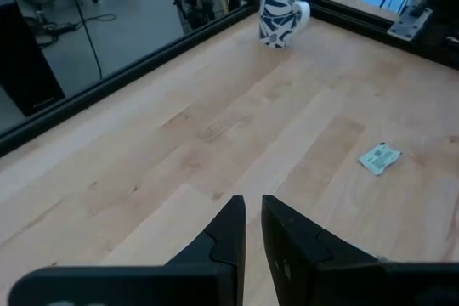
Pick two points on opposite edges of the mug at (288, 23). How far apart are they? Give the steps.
Physical size ~ 8.9 cm
Opposite edges: (259, 23), (306, 23)
Size in the image = 306 - 259 = 47 px
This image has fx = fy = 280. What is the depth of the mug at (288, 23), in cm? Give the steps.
Distance = focal length * physical size / size in the image = 280 * 8.9 / 47 = 53.0 cm
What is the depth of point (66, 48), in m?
2.049
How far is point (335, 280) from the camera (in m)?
0.050
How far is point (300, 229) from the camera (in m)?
0.075
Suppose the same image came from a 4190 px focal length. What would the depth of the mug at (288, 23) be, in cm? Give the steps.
Distance = focal length * physical size / size in the image = 4190 * 8.9 / 47 = 793.4 cm
